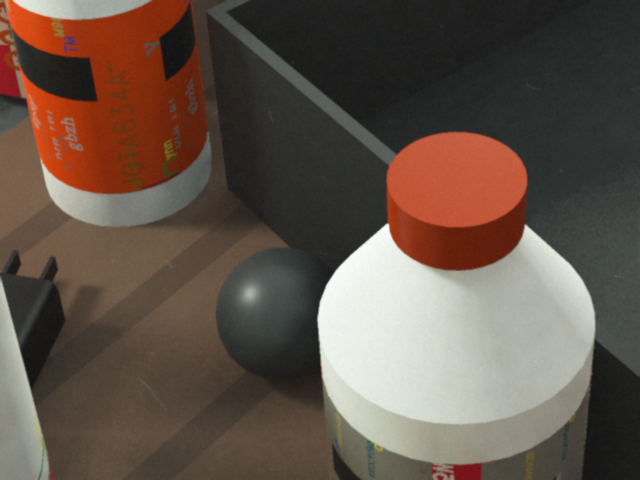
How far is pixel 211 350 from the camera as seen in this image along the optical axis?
0.522 m

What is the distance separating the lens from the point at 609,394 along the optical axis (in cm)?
42.4

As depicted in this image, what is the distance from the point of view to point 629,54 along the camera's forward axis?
0.610 meters

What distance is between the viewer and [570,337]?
378 mm

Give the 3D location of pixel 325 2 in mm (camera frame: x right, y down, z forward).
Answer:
(2, -77, 546)

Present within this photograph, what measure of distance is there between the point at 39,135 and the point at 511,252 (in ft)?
0.759

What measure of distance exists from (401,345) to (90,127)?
19.6cm

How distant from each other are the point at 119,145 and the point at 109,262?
0.132ft

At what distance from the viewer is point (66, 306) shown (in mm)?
539

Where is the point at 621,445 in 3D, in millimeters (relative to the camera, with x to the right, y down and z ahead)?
(77, 52, 431)

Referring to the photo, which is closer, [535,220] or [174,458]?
[174,458]

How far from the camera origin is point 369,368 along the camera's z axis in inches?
14.77

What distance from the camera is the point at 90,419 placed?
50.5 cm

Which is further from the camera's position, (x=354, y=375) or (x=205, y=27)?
(x=205, y=27)

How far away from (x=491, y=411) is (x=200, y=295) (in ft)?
0.614

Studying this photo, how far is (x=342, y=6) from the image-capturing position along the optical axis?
552mm

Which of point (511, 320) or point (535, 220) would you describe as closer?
point (511, 320)
